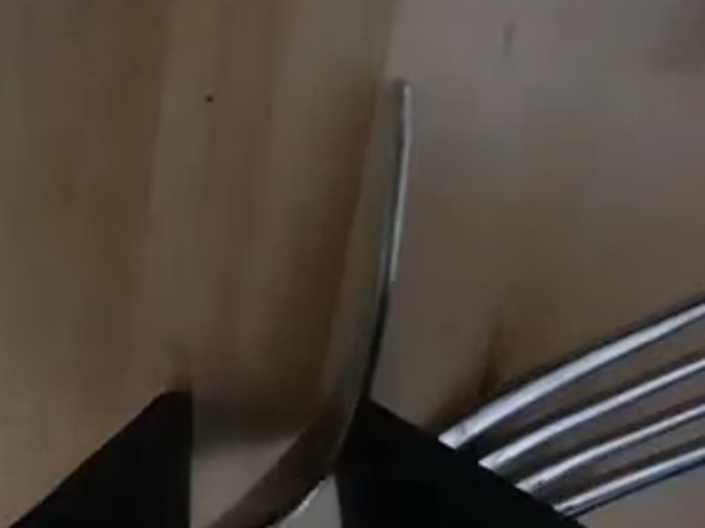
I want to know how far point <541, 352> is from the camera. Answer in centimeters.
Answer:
Around 10.3 centimeters
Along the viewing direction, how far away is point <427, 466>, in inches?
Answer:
Around 3.3 inches
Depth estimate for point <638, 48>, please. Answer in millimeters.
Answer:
Around 94 millimeters
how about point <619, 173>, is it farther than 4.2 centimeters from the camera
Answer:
Yes
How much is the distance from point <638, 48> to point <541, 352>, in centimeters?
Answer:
Around 3.6 centimeters
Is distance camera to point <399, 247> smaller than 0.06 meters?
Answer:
No
